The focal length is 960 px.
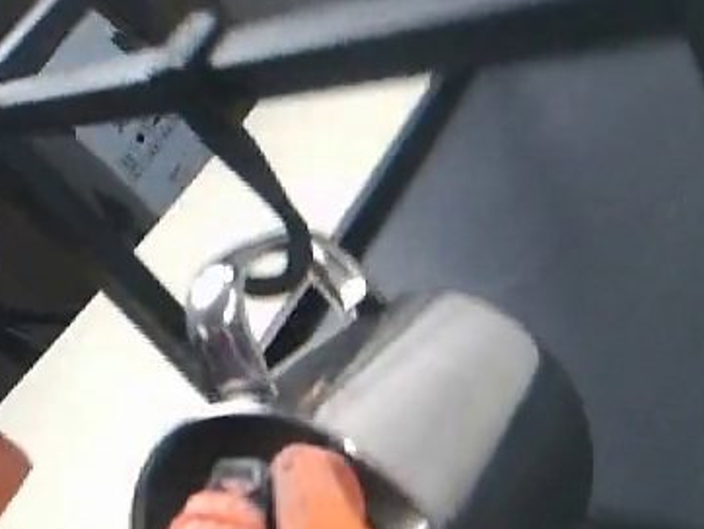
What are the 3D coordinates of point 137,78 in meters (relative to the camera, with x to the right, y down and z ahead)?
(-0.042, -0.036, 0.185)

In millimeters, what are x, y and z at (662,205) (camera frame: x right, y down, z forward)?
(93, -18, 299)

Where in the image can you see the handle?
[218, 317]

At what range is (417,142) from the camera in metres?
0.395

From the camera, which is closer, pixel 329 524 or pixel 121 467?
pixel 329 524

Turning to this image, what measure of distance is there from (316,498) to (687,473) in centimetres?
16.3

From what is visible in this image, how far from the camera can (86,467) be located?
0.723 meters

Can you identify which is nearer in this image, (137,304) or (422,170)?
(137,304)

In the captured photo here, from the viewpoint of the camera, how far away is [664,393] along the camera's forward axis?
0.258 m

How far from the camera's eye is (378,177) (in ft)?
1.275

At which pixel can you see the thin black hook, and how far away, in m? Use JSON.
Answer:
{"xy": [296, 238], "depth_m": 0.193}

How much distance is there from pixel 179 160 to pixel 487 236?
5.014ft

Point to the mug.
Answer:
[438, 409]

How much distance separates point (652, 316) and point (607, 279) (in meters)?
0.022

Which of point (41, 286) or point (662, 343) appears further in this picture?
point (41, 286)

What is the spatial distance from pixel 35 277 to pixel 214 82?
7.910ft

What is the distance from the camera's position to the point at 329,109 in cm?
88.8

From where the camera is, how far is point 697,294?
27.1cm

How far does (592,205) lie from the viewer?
31.7cm

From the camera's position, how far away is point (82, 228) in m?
0.255
